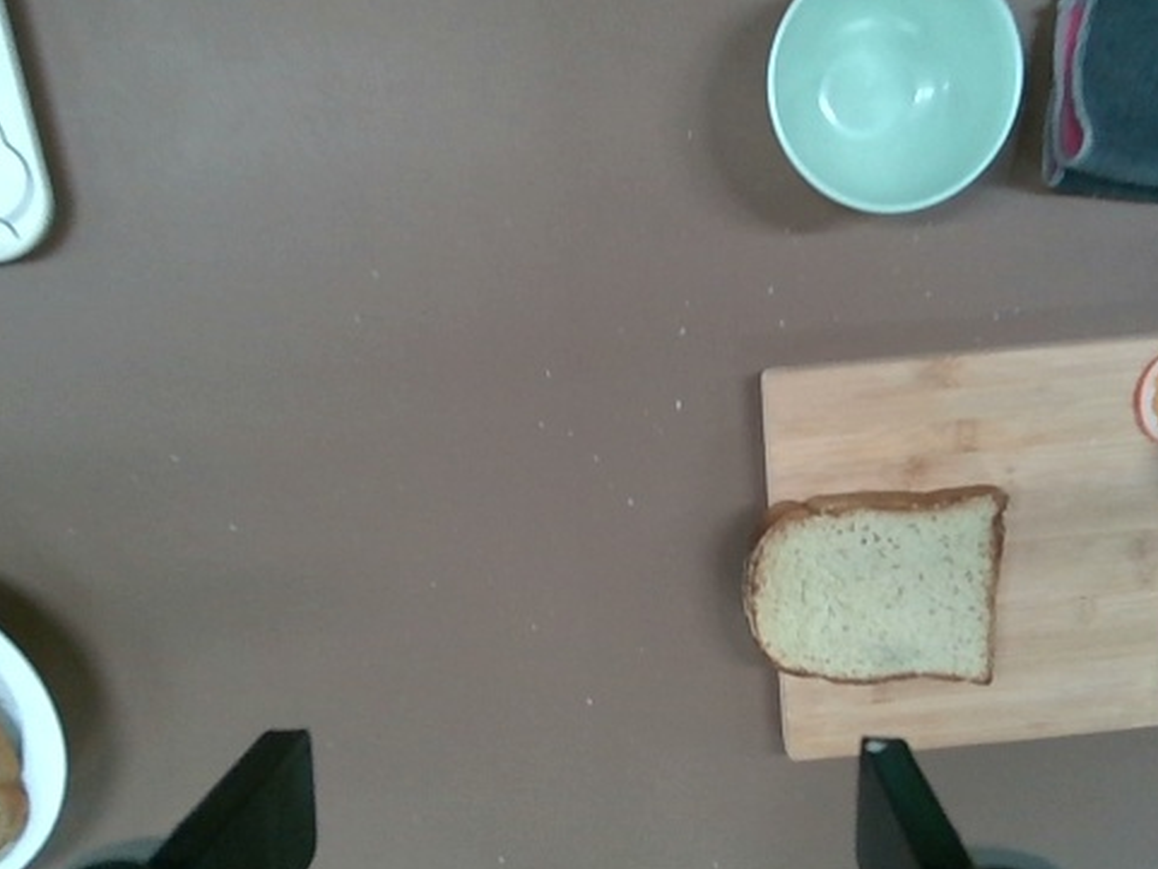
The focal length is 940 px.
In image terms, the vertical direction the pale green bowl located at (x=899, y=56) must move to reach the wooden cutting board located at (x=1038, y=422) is down.
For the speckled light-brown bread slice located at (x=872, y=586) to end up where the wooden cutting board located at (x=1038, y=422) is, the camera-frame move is 0.092 meters right, 0.091 meters up and 0.001 meters back.
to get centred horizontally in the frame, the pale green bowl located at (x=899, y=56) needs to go left.
